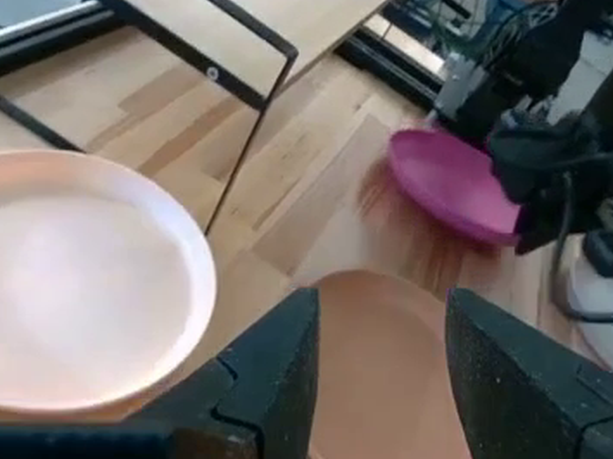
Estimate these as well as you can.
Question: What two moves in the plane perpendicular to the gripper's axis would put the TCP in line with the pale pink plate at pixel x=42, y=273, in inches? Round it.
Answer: It's 8 inches to the left and 4 inches down in the gripper's frame.

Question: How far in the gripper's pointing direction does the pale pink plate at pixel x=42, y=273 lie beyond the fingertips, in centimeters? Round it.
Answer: 22 centimeters forward.

